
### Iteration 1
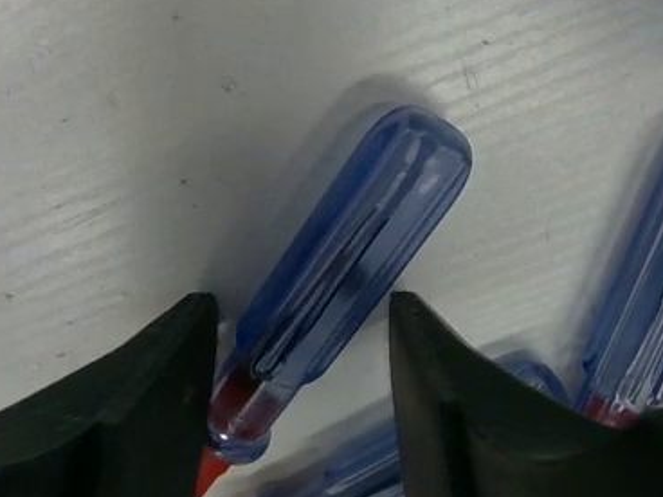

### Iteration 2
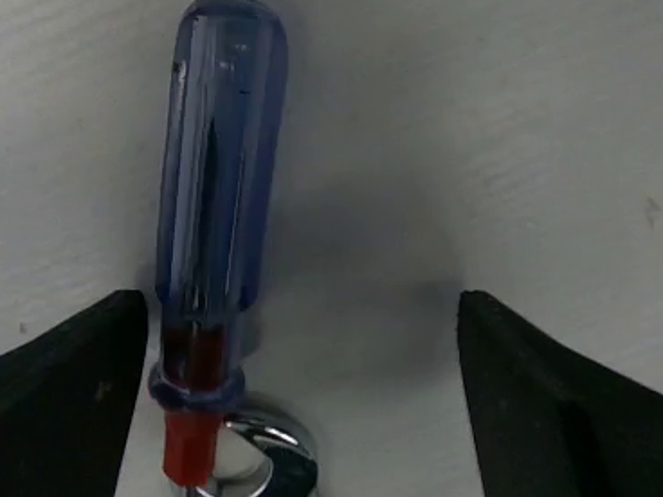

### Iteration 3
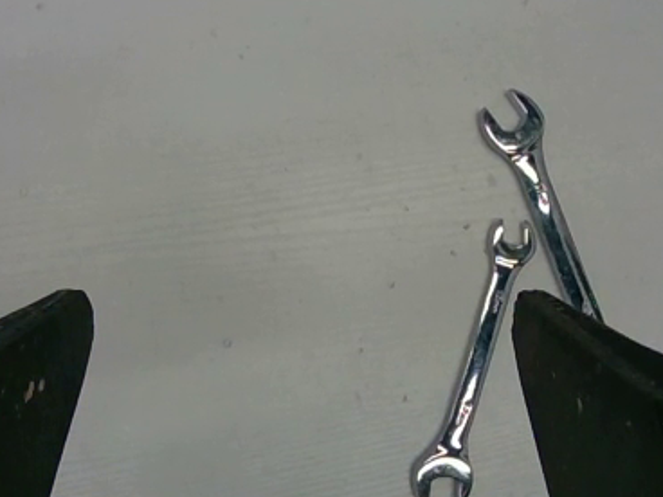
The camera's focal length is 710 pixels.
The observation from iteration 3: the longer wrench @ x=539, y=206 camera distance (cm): 37.0
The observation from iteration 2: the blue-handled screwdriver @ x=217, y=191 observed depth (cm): 12.7
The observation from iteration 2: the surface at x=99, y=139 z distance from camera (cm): 13.6
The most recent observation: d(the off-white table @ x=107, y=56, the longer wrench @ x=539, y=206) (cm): 23.3
